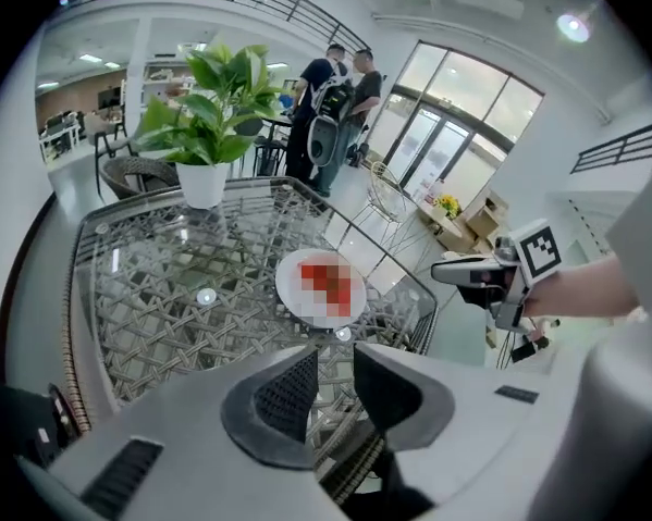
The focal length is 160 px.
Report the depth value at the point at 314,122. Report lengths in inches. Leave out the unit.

47.6

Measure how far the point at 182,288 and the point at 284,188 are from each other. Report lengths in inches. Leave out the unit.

15.9

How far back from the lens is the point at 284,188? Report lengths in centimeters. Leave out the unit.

48.8

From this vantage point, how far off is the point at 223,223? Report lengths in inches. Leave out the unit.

12.0

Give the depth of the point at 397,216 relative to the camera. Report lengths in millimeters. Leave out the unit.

1246

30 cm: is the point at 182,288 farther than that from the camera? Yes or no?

No

